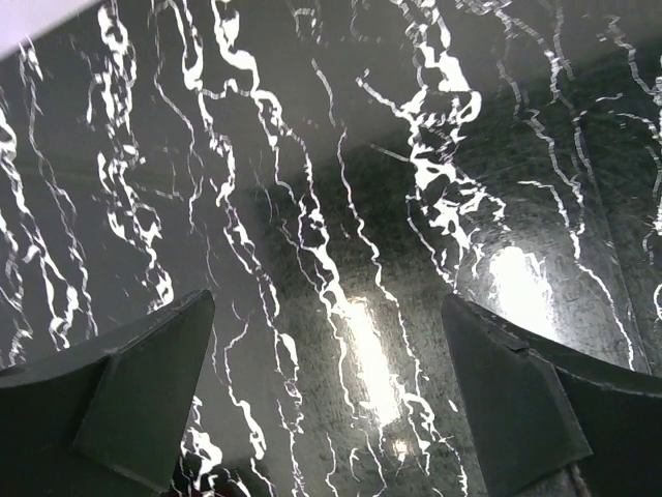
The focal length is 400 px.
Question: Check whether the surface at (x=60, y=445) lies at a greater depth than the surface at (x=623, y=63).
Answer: No

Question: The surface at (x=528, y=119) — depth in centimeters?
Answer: 27.3

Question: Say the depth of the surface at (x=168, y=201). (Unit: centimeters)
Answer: 35.1

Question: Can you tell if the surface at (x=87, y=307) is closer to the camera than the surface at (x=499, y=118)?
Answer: No

